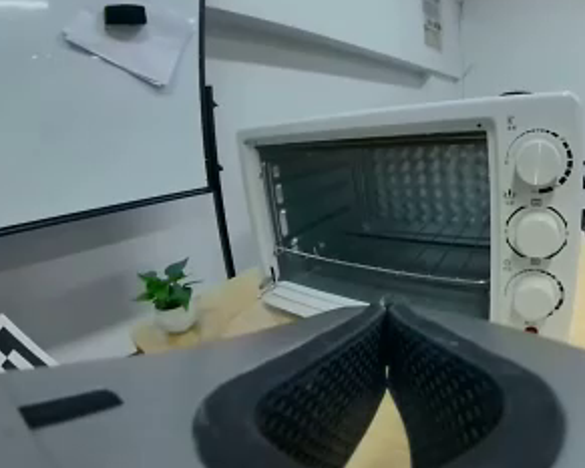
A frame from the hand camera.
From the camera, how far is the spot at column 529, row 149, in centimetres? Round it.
About 18 cm from the camera.
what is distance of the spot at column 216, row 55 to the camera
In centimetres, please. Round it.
Its depth is about 115 cm.
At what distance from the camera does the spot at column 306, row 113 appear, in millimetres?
It's about 1517 mm away.
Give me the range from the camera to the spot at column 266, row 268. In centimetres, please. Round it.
Roughly 49 cm from the viewpoint.
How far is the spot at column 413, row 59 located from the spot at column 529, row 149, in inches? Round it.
That's roughly 84 in.
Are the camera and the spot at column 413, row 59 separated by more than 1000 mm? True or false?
true
